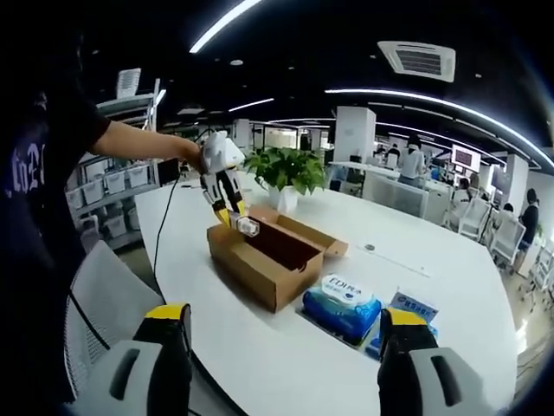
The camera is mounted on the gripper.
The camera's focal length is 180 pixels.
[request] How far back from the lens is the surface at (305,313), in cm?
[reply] 35.3 cm or so.
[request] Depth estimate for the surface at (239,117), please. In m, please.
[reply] It's 5.595 m away.
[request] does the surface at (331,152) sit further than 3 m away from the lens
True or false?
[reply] True
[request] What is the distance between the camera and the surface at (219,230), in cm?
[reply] Roughly 51.7 cm.
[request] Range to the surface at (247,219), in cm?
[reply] Somewhere near 38.3 cm.
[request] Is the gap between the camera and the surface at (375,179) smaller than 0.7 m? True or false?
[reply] False
